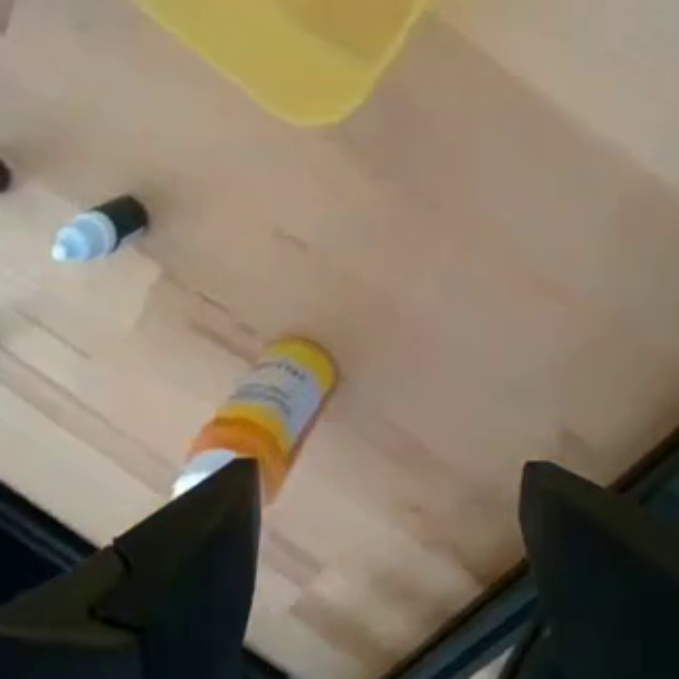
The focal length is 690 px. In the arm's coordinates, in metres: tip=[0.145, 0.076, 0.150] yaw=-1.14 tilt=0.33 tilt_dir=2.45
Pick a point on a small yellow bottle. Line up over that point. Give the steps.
Small yellow bottle: pixel (259, 427)
Where the gripper would land: (497, 217)
Error right in the picture ≈ -0.068 m
Error up in the picture ≈ -0.061 m
Picture right, in the arm's axes = (cos(yaw), sin(yaw)) = (cos(-1.14), sin(-1.14)) = (0.418, -0.909)
Picture up, in the arm's axes = (-sin(yaw), cos(yaw)) = (0.909, 0.418)
Move = error right · picture right + error up · picture up = -0.068 · (0.418, -0.909) + (-0.061) · (0.909, 0.418) = (-0.084, 0.036) m
Target = tip + move = (0.145, 0.076) + (-0.084, 0.036) = (0.061, 0.112) m
Distance to move = √((-0.084)² + 0.036²) = 0.091 m
Lined up before moving (within 0.02 m)? 0.091 ≥ 0.02, so no
